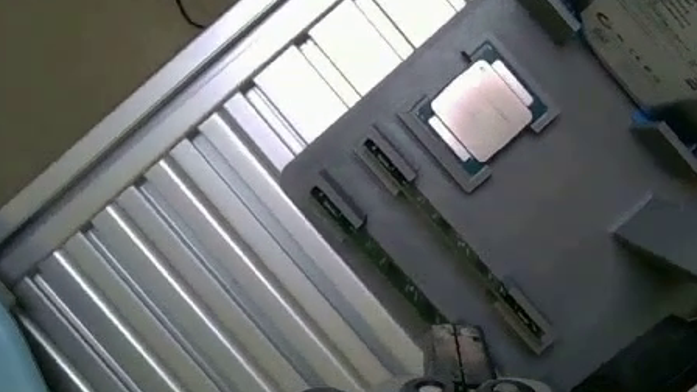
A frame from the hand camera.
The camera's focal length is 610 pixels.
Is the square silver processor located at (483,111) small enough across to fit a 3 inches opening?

yep

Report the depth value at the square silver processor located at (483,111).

31.4 centimetres

